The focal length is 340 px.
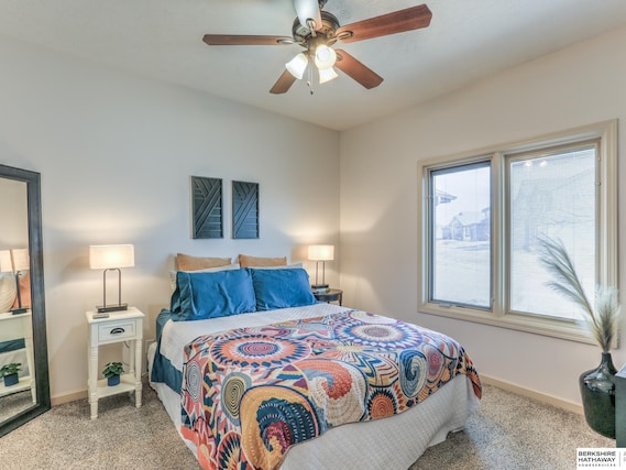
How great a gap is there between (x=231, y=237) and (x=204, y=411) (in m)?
2.11

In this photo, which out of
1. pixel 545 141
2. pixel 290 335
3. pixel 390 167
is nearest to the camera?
pixel 290 335

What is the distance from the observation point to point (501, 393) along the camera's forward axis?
2.94m

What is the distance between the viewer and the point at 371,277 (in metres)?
4.27

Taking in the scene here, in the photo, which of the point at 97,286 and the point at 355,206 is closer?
the point at 97,286

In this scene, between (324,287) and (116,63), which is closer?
(116,63)

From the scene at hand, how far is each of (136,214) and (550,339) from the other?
3.72m

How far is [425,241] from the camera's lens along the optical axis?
3.74 metres

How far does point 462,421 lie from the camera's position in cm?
229

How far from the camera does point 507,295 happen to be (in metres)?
3.15

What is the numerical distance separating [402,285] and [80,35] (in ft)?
12.2

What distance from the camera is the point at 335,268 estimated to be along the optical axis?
184 inches

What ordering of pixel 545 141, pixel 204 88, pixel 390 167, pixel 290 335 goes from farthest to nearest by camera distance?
1. pixel 390 167
2. pixel 204 88
3. pixel 545 141
4. pixel 290 335

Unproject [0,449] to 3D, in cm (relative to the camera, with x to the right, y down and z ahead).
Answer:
(-196, 134, 209)

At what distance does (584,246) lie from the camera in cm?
271

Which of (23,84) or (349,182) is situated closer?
(23,84)

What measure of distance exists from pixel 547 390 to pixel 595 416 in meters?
0.53

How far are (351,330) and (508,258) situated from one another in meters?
1.79

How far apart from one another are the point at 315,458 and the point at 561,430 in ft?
6.40

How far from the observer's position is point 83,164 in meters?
2.82

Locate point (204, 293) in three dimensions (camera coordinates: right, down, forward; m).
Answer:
(-0.90, 0.48, 2.79)

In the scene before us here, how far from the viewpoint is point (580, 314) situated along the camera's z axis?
268 centimetres

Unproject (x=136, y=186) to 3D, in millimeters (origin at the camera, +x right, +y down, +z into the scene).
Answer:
(-1618, -444, 3091)
